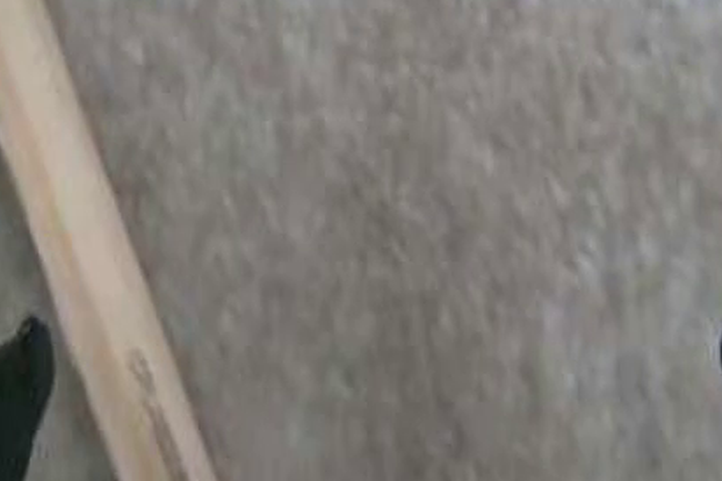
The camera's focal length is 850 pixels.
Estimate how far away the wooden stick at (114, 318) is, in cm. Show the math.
Real size ~ 1.5 cm
Opposite edges: (66, 335), (151, 306)
Apparent size = sqrt((151 - 66)**2 + (335 - 306)**2) = 90 px
Depth = focal length * real size / apparent size = 850 * 1.5 / 90 = 14.2 cm
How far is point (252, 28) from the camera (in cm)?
16.2
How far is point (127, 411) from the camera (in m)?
0.144
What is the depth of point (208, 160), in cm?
15.7
